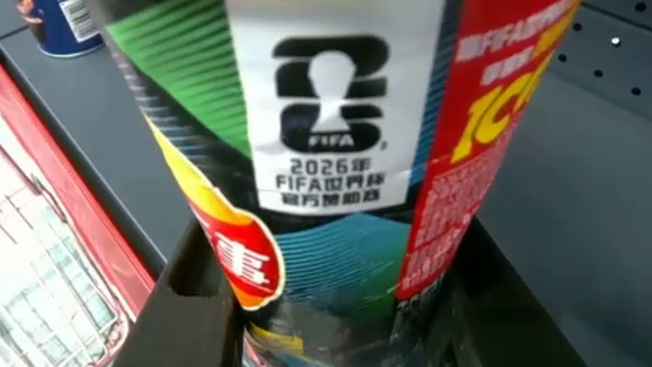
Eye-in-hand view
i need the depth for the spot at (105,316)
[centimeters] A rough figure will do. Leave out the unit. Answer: 116
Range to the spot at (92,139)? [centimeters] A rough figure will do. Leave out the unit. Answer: 30
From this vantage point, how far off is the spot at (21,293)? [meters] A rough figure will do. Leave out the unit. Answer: 1.21
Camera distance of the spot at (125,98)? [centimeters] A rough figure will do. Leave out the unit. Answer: 33
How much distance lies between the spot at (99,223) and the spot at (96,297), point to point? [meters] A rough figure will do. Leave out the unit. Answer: 1.08
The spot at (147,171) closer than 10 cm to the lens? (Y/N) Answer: N
